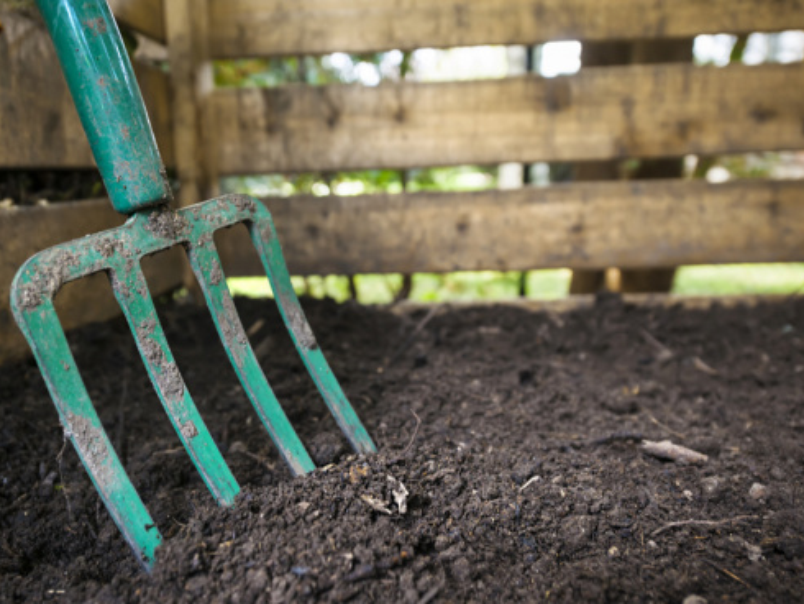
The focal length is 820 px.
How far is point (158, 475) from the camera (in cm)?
67.7
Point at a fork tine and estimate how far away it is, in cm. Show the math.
Pixel: (86, 427)
Edges: (20, 276), (151, 565)
Apparent span = √((151 − 20)² + (565 − 276)²) = 317 px
Real span ≈ 22.0 cm
Distance from the camera = focal length × real span ÷ apparent span = 820 × 22.0 ÷ 317 = 56.9 cm
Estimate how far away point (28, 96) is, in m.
0.81
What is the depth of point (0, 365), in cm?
78.3
